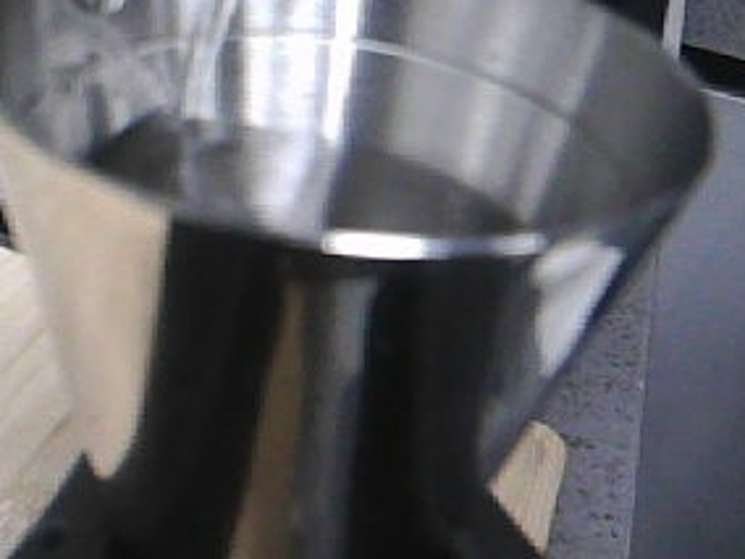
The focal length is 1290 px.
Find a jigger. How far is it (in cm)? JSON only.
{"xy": [310, 347], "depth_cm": 6.4}
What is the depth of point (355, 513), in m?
0.077
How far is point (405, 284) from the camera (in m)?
0.061
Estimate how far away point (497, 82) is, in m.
0.095
